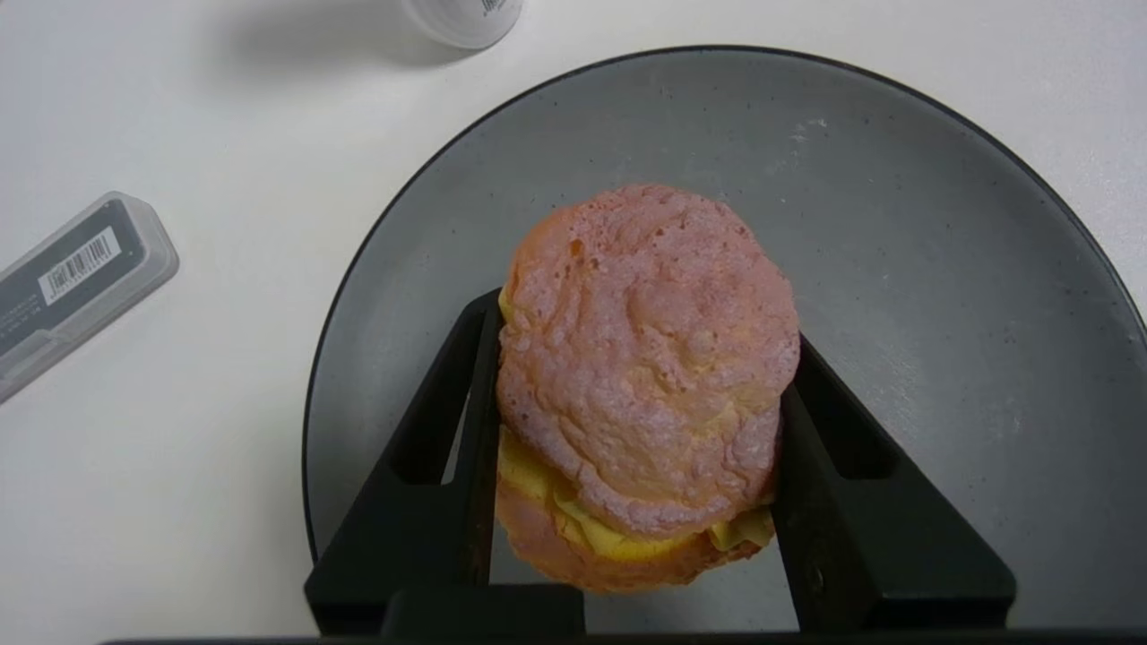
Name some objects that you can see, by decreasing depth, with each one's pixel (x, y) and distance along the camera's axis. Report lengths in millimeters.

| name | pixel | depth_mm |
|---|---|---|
| clear plastic case | [113, 253] | 220 |
| gray plate | [961, 299] | 161 |

